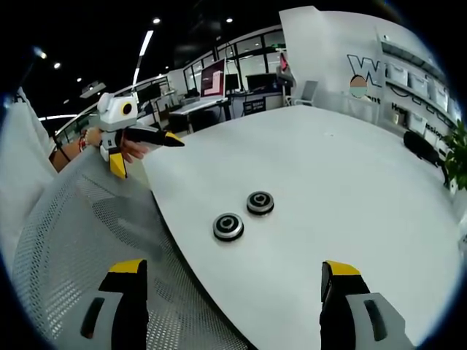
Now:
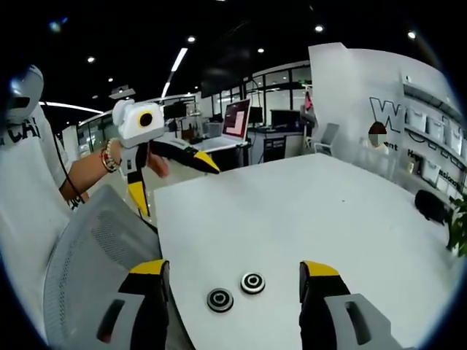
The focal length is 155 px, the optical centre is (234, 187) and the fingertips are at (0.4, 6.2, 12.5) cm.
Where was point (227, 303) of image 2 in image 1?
[236, 228]
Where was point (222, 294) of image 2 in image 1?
[229, 218]
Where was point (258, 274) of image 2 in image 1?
[264, 192]
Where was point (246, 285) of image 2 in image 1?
[254, 204]
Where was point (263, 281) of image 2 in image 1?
[271, 199]
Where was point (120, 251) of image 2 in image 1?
[109, 214]
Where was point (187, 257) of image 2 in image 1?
[183, 199]
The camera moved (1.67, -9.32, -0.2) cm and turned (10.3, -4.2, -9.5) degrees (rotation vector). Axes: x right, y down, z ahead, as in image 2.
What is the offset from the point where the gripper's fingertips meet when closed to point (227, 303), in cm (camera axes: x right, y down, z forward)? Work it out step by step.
In image 1: (236, 228)
Lens distortion: too large to triangulate
Depth ≈ 19.4 cm
Right of the camera ≈ -1.1 cm
Down from the camera ≈ 18.4 cm
From the fingertips = (right, down, depth) − fingertips = (-1.1, 18.4, 19.4) − (0.4, 6.2, 12.5) = (-1.5, 12.2, 6.9) cm
Between the fingers? no
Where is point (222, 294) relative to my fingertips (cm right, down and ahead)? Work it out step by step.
In image 1: (229, 218)
Lens distortion: too large to triangulate
Depth ≈ 20.9 cm
Right of the camera ≈ -2.1 cm
Down from the camera ≈ 17.4 cm
From the fingertips = (right, down, depth) − fingertips = (-2.1, 17.4, 20.9) − (0.4, 6.2, 12.5) = (-2.5, 11.2, 8.4) cm
Between the fingers? no
